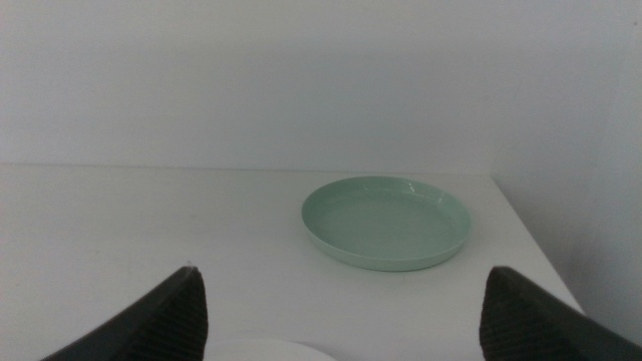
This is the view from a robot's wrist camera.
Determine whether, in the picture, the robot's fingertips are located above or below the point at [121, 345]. In the picture, the robot's fingertips are above the point at [121, 345].
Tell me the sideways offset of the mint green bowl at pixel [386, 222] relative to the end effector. The horizontal offset in the image from the tool tip to the mint green bowl is 7cm right.
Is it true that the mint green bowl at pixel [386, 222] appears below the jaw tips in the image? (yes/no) No.
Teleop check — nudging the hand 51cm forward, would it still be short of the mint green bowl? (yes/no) no
